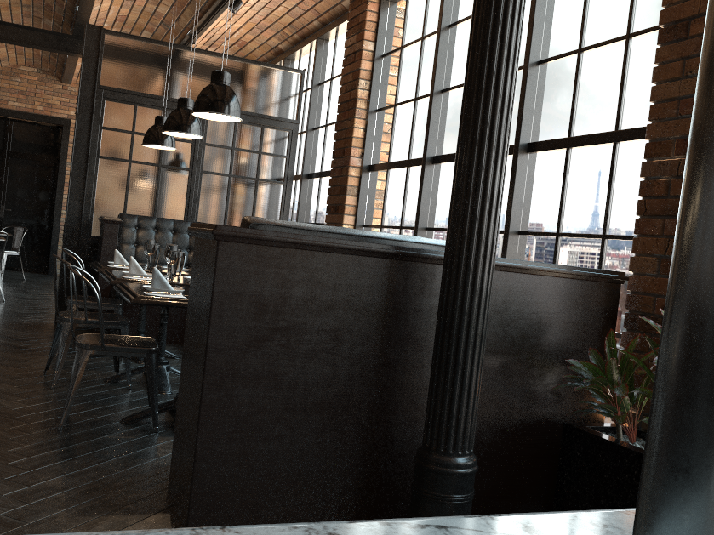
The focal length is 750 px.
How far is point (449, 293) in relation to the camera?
2892 millimetres

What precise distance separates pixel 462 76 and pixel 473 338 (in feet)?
10.6

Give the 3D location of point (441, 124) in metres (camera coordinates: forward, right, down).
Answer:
(5.84, 0.65, -1.11)

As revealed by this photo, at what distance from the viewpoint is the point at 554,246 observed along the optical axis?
444 cm

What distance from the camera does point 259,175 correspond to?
8.51m

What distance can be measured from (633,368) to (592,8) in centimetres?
224

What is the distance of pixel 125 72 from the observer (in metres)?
7.87

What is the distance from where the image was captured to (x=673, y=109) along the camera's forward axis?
3.43 m

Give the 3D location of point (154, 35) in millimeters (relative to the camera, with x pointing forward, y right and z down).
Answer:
(10059, -2702, -3099)

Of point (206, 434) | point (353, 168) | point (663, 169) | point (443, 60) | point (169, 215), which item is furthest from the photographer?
point (169, 215)

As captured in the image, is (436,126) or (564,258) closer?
(564,258)

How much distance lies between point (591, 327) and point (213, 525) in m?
1.89

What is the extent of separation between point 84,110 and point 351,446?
233 inches

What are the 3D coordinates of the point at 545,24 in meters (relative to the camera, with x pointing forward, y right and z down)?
(4.72, 1.18, -1.52)

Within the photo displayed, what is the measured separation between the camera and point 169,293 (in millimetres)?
4021

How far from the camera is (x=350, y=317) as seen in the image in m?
3.02

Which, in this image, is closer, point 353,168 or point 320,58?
point 353,168

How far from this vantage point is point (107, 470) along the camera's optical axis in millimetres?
3405

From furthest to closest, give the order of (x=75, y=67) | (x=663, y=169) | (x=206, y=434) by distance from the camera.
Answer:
(x=75, y=67) > (x=663, y=169) > (x=206, y=434)

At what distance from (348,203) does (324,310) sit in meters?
4.07

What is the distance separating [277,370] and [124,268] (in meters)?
3.46

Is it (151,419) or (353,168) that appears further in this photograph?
(353,168)

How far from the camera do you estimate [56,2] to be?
9.00m
